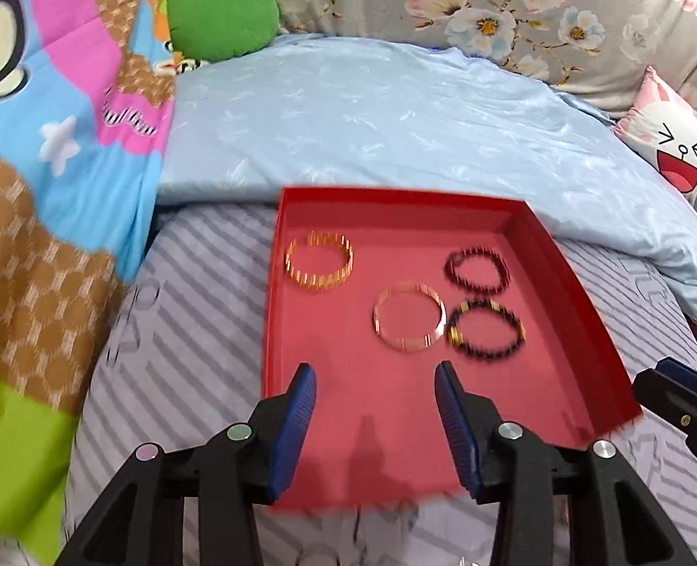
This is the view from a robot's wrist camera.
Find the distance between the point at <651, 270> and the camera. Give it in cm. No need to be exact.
Close to 33 centimeters.

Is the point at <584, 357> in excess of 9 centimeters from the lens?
yep

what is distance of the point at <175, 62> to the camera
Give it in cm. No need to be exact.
Maybe 52 centimeters.

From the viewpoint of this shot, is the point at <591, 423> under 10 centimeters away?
nope

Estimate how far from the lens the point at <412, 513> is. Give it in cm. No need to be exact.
Maybe 15 centimeters.

